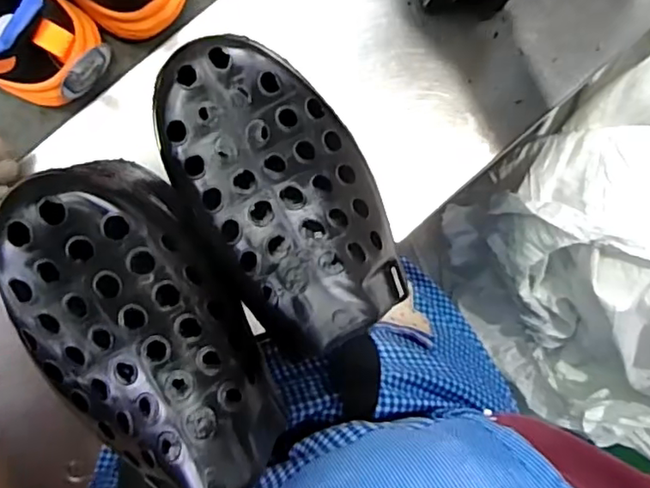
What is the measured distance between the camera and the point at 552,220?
58.8 cm

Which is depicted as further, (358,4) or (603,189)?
(603,189)

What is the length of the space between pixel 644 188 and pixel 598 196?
4.7cm

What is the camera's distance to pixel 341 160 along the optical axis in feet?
0.875

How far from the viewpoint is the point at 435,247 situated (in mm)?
978

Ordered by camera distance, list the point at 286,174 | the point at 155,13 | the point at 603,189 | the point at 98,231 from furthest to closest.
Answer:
the point at 603,189 > the point at 155,13 > the point at 286,174 > the point at 98,231

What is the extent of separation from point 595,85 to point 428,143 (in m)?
0.235

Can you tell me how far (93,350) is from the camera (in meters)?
0.225

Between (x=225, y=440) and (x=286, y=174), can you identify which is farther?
(x=286, y=174)

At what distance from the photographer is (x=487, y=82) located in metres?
0.494

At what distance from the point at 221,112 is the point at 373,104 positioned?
0.262 m

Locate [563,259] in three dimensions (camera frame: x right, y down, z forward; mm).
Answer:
(277, 19, 692)

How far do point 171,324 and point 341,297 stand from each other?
67 millimetres

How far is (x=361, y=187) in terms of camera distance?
10.63 inches

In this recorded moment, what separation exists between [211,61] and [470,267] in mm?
657

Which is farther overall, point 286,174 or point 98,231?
point 286,174

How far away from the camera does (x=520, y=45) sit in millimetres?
500

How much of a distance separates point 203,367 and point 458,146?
341 millimetres

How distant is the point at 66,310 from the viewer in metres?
0.222

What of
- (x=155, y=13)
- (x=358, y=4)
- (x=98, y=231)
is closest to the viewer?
(x=98, y=231)

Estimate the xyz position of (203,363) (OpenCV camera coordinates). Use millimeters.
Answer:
(-47, 46, 224)

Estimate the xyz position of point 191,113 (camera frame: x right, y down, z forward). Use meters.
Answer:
(-0.056, -0.054, 0.244)

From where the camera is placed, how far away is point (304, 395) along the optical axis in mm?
388
